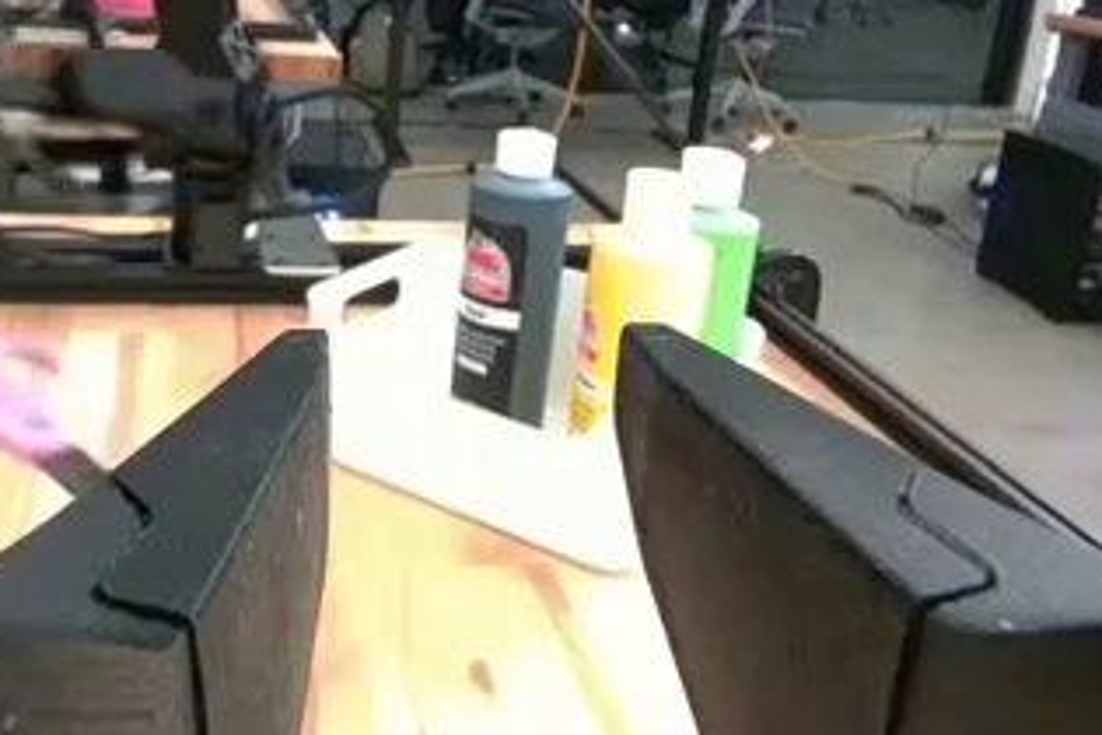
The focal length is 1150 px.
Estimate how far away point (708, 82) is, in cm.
485.6
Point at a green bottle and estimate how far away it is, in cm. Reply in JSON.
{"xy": [725, 222], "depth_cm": 50.8}
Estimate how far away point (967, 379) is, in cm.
294.2
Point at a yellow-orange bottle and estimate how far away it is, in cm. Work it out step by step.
Pixel: (648, 257)
Edges: (585, 296), (699, 311)
Size in the image = sqrt((699 - 585)^2 + (311 - 296)^2) = 115 px
Real size ≈ 4.6 cm
Distance from the camera = focal length * real size / size in the image = 1150 * 4.6 / 115 = 46.0 cm
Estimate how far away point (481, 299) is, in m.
0.553
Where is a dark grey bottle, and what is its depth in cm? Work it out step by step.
Pixel: (523, 201)
Edges: (465, 269), (559, 280)
Size in the image = sqrt((559 - 465)^2 + (280 - 269)^2) = 95 px
Real size ≈ 4.5 cm
Distance from the camera = focal length * real size / size in the image = 1150 * 4.5 / 95 = 54.5 cm
